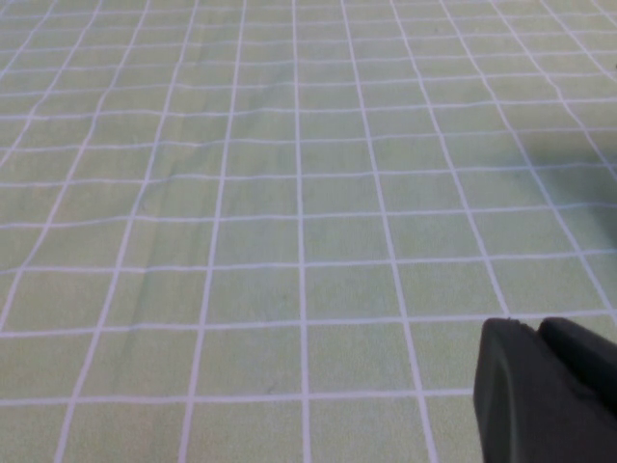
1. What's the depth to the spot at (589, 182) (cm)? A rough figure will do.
I'd say 36 centimeters.
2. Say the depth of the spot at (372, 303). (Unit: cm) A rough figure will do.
Somewhere near 29 centimeters.
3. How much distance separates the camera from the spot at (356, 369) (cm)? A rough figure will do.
Approximately 26 centimeters.
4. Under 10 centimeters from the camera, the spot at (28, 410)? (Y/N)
N
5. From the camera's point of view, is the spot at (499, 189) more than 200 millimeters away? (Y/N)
Y
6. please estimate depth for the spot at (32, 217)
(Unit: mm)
I'd estimate 354 millimeters.
